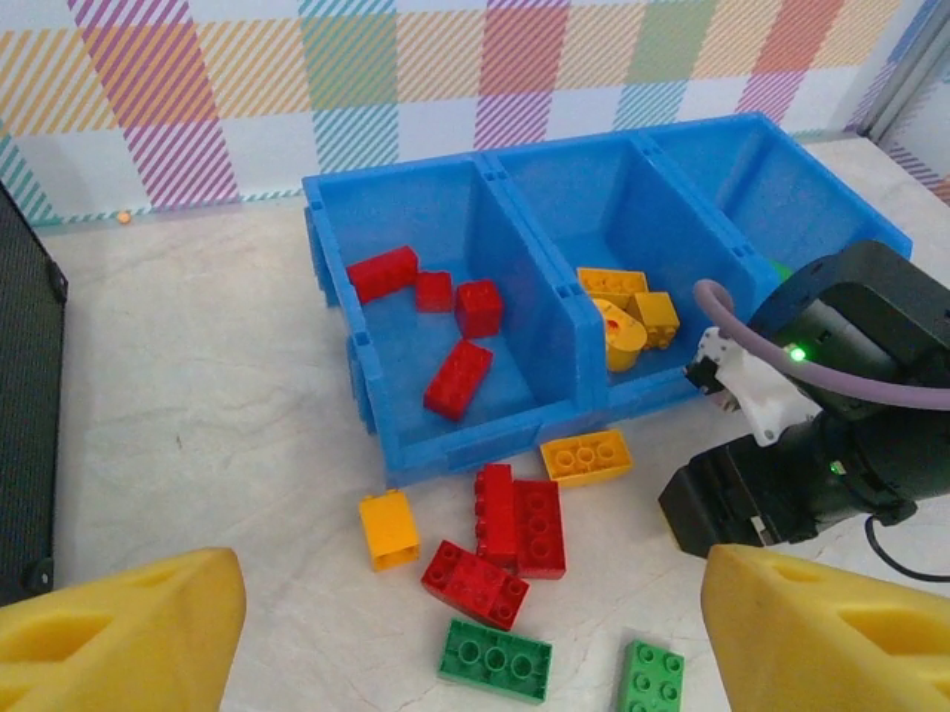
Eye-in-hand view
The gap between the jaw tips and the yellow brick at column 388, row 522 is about 29.7 cm.
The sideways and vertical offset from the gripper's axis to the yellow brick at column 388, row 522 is 5.1 cm left and 18.9 cm down.
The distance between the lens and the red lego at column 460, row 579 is 36.8 cm.
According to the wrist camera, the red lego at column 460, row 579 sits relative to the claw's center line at 21.5 cm down.
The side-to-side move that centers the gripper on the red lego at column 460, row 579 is 0.4 cm left.
